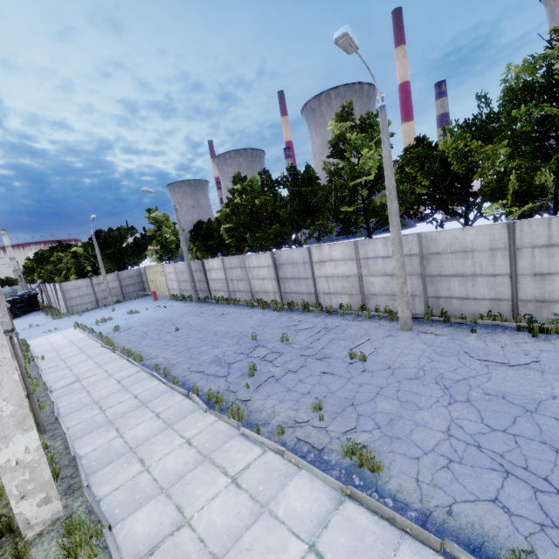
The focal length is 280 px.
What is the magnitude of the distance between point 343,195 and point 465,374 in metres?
11.7

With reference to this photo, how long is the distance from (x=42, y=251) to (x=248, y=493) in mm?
60681

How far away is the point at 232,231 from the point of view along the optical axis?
24844 millimetres

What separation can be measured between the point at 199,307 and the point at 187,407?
15.0 meters

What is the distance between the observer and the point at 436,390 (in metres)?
7.28

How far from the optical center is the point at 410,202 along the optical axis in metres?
15.3

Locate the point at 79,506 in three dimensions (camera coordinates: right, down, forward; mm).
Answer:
(-4044, 4593, 5664)

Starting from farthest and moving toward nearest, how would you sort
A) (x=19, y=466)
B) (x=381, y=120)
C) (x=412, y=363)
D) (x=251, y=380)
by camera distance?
(x=381, y=120) → (x=251, y=380) → (x=412, y=363) → (x=19, y=466)

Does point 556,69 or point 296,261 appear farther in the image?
point 296,261

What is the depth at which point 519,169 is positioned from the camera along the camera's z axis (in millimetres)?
12672

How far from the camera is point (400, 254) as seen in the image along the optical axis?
35.5ft

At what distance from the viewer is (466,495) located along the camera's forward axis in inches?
179

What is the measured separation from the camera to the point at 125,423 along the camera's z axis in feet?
27.3

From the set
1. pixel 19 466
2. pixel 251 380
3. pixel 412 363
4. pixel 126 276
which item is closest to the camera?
pixel 19 466

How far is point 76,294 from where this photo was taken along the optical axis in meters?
32.0

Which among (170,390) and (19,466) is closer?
(19,466)

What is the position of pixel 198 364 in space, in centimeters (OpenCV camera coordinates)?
(-331, 349, 1145)

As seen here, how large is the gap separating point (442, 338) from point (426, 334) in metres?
0.64

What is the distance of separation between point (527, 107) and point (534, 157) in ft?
6.29

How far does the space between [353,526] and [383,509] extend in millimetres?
545

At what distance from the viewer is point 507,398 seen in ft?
21.5

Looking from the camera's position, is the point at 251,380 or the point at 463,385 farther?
the point at 251,380

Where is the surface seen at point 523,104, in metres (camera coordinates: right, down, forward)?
(9.46, -6.78, 10.83)
